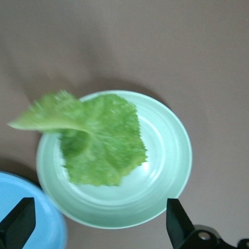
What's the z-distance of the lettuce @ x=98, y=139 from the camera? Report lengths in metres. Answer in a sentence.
The depth of the lettuce @ x=98, y=139 is 0.278 m.
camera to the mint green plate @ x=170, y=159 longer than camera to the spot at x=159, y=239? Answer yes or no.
no
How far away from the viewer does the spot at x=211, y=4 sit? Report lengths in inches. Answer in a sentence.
The spot at x=211, y=4 is at a depth of 10.7 in.
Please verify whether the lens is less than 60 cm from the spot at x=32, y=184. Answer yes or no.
yes
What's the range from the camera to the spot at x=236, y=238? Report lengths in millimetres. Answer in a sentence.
Looking through the camera, the spot at x=236, y=238 is about 385 mm away.
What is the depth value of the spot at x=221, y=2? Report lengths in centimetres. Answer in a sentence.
Relative to the camera, the spot at x=221, y=2 sits at a depth of 27.2 cm.
